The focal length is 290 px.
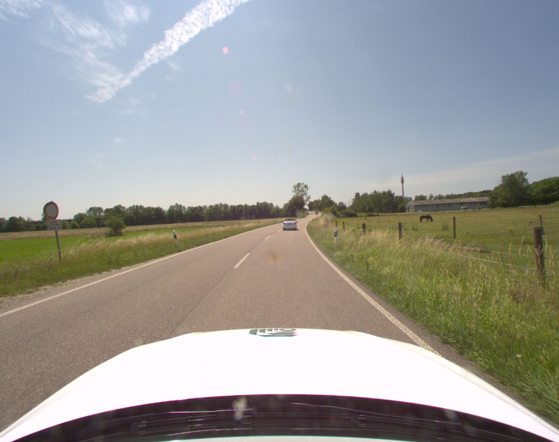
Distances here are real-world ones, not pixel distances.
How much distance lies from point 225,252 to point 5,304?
8479mm

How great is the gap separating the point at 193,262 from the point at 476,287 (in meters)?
8.42

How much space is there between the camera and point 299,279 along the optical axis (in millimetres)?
7329

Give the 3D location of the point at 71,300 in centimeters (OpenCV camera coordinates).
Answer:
(-409, 154, 553)

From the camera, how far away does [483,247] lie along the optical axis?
48.2 feet

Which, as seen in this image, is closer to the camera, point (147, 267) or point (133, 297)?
point (133, 297)

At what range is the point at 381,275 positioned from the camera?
6.45 metres

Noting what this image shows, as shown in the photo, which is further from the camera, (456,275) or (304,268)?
(304,268)

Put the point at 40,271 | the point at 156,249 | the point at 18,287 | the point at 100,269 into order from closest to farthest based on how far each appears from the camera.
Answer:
the point at 18,287, the point at 40,271, the point at 100,269, the point at 156,249

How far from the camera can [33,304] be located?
523 cm

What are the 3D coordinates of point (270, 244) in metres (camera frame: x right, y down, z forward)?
(-0.55, 1.36, 17.17)

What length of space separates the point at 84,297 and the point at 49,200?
5.76m

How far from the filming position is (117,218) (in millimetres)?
53821

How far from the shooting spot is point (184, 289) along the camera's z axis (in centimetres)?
630

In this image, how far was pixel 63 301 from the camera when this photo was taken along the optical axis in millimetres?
5342

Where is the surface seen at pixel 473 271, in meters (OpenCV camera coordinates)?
(4.04, 1.04, 6.23)

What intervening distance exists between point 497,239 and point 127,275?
20116mm

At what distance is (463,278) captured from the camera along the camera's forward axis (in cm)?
611

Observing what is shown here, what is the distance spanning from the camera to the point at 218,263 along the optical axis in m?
10.0

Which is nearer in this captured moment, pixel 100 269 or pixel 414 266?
pixel 414 266

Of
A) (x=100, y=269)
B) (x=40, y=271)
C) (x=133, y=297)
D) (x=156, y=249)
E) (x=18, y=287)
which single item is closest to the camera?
(x=133, y=297)

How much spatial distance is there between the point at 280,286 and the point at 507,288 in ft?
13.8

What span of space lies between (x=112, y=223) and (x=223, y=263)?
53070mm
